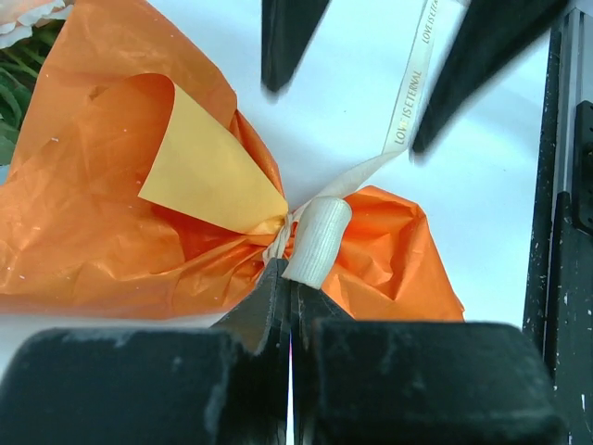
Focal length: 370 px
### am i right that the spot at pixel (510, 208) is further from camera than the spot at pixel (40, 249)
Yes

### Is a cream ribbon in the frame?
Yes

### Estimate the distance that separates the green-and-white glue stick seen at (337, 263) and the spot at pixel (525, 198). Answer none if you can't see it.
none

